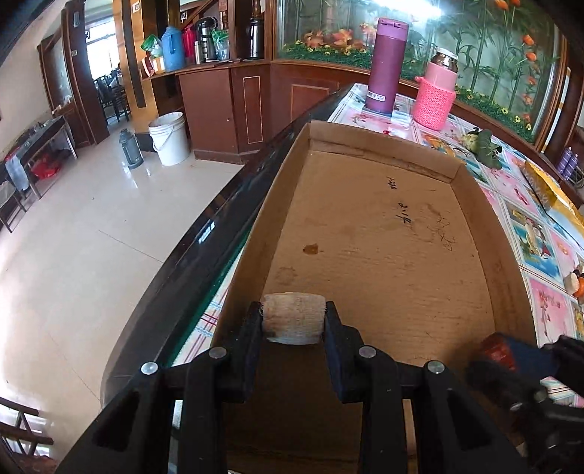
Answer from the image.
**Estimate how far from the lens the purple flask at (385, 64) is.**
Approx. 32.7 cm

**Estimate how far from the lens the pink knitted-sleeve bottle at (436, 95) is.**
Approx. 32.3 cm

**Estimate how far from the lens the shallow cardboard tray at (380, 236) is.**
Approx. 17.7 cm

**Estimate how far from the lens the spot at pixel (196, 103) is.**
Approx. 124.8 cm

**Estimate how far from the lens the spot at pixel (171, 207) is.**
Approx. 127.9 cm

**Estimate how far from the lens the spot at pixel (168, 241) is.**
Approx. 110.9 cm

